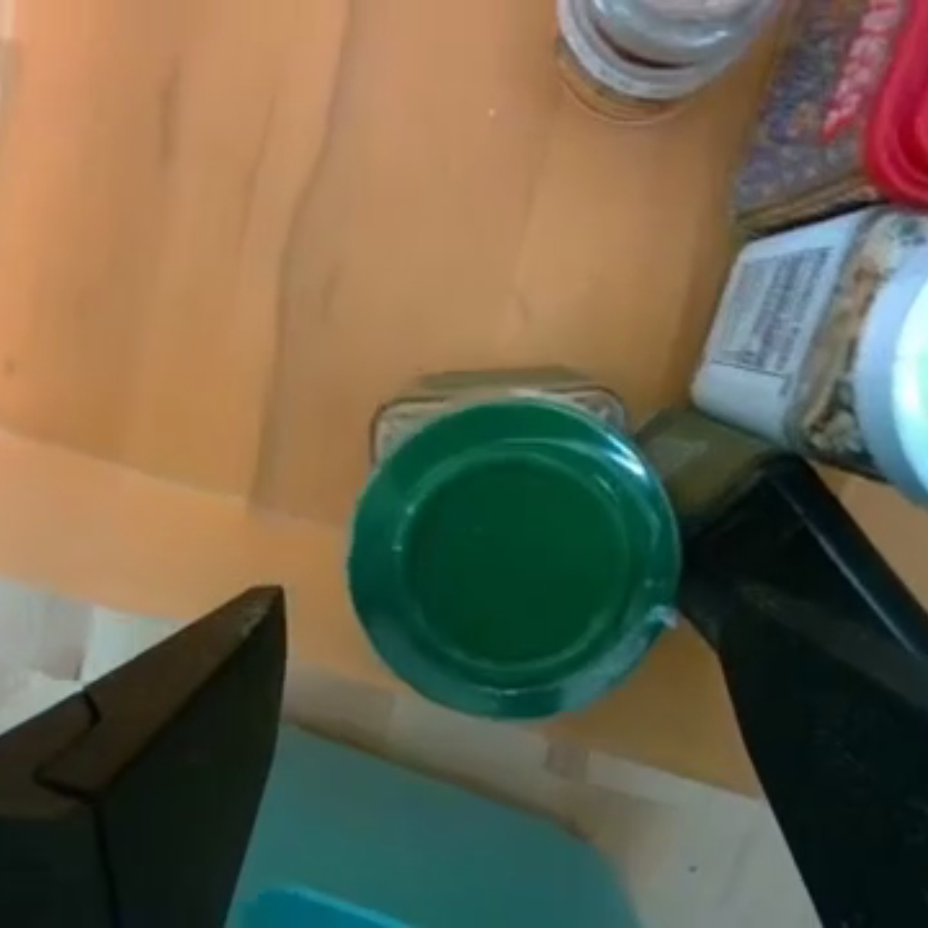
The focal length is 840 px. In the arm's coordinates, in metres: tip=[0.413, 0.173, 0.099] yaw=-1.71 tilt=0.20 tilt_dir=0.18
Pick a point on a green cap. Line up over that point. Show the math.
Green cap: at (516, 542)
Where the gripper would land: (507, 617)
Error right in the image: about 0.002 m
Error up in the image: about 0.010 m
Image right, in the arm's axes = (cos(yaw), sin(yaw)) = (cos(-1.71), sin(-1.71)) = (-0.139, -0.990)
Image up, in the arm's axes = (-sin(yaw), cos(yaw)) = (0.990, -0.139)
Move = error right * image right + error up * image up = 0.002 * (-0.139, -0.990) + 0.010 * (0.990, -0.139) = (0.010, -0.003) m
Target = tip + move = (0.413, 0.173) + (0.010, -0.003) = (0.423, 0.170) m
Length of the move = sqrt(0.010^2 + (-0.003)^2) = 0.010 m
Lined up before moving (within 0.02 m)? 0.010 < 0.02, so yes
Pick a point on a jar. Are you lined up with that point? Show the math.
Jar: at (643, 50)
Where the gripper would land: (507, 617)
Error right in the image: about 0.027 m
Error up in the image: about 0.091 m
Image right, in the arm's axes = (cos(yaw), sin(yaw)) = (cos(-1.71), sin(-1.71)) = (-0.139, -0.990)
Image up, in the arm's axes = (-sin(yaw), cos(yaw)) = (0.990, -0.139)
Move = error right * image right + error up * image up = 0.027 * (-0.139, -0.990) + 0.091 * (0.990, -0.139) = (0.086, -0.039) m
Target = tip + move = (0.413, 0.173) + (0.086, -0.039) = (0.499, 0.134) m
Length of the move = sqrt(0.086^2 + (-0.039)^2) = 0.094 m
Lined up (within 0.02 m)? 0.094 >= 0.02, so no
